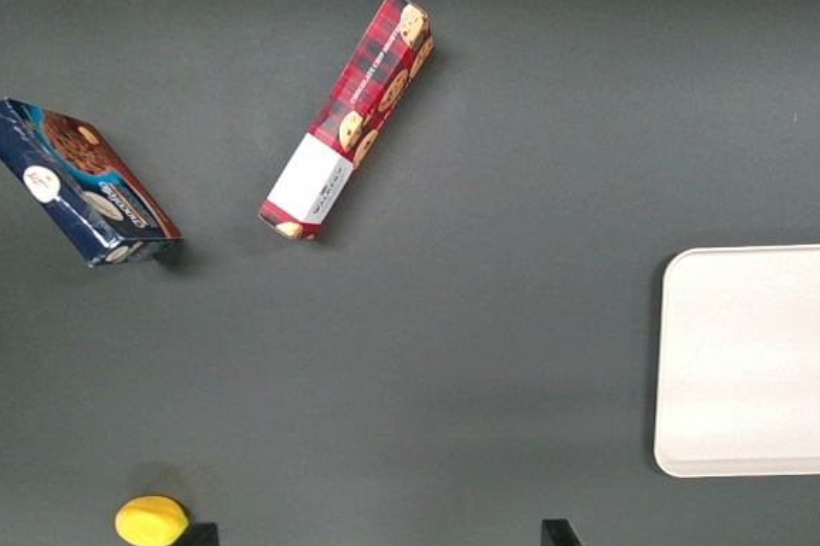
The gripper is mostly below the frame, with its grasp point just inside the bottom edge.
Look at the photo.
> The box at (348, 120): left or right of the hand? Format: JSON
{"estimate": "left"}
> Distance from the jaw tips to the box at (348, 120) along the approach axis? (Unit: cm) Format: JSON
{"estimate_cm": 38.0}
